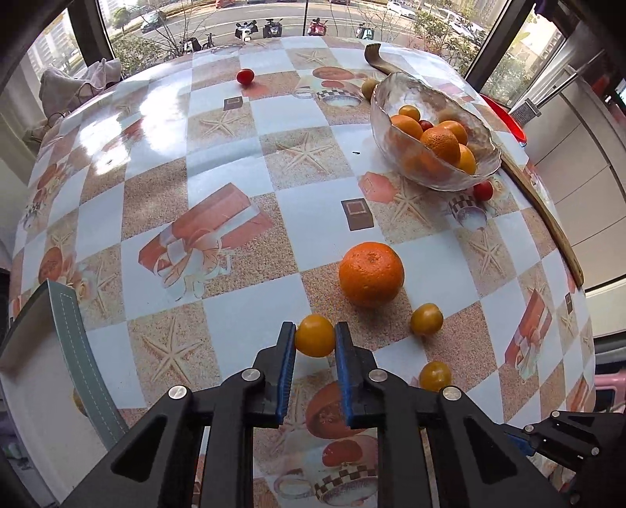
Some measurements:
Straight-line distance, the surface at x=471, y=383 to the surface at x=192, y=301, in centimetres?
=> Roughly 21.2 centimetres.
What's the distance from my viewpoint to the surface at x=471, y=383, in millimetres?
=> About 143 millimetres from the camera.
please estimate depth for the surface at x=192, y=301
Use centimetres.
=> I'd say 14.2 centimetres.
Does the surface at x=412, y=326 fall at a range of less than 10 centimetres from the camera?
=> nope
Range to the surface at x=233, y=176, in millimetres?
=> Depth: 171 millimetres.
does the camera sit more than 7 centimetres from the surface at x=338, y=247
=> yep
